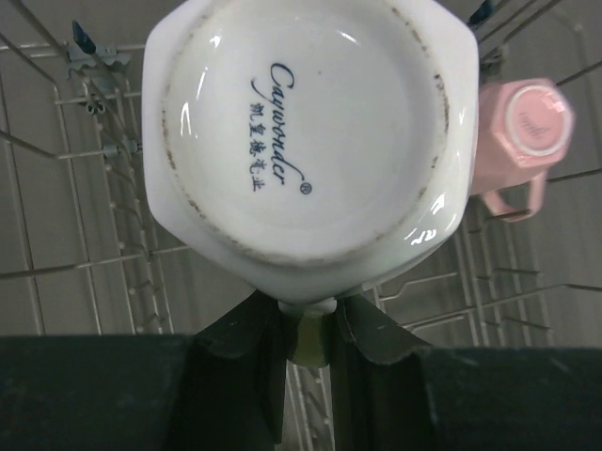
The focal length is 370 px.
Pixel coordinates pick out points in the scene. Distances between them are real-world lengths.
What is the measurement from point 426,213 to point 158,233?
296 millimetres

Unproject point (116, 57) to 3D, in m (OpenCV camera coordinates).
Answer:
(-0.136, -0.121, 0.261)

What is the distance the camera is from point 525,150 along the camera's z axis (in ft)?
0.769

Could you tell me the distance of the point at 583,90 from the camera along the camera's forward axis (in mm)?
419

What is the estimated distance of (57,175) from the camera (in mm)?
316

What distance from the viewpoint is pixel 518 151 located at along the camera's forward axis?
0.234 metres

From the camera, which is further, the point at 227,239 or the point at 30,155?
the point at 30,155

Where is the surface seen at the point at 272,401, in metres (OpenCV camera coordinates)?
(-0.007, 0.035, 0.072)

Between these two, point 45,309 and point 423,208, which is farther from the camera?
point 45,309

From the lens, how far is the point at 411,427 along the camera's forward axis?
0.032 m

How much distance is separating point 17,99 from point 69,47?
0.108 metres

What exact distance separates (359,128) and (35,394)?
2.45 inches

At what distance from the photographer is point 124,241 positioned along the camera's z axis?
0.320 m

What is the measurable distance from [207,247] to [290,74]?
0.038 m

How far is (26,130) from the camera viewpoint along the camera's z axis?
0.315 metres

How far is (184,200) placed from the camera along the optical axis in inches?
2.65

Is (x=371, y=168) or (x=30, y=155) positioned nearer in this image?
(x=371, y=168)
